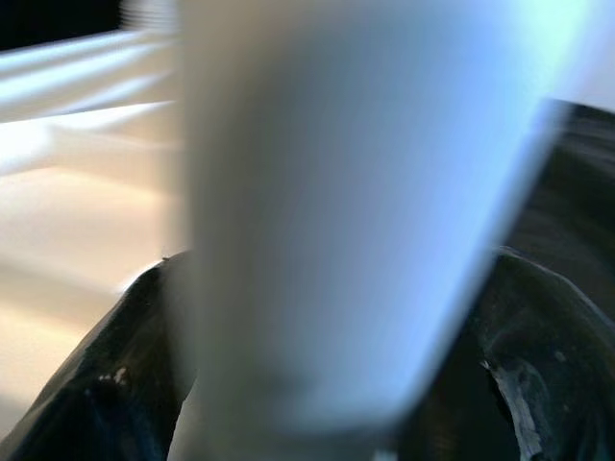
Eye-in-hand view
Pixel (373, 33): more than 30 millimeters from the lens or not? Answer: Yes
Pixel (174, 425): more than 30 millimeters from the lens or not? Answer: Yes
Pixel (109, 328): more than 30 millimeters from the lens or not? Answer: Yes
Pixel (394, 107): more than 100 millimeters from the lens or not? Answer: No
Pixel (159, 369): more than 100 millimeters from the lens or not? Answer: No
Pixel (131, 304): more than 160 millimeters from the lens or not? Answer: No
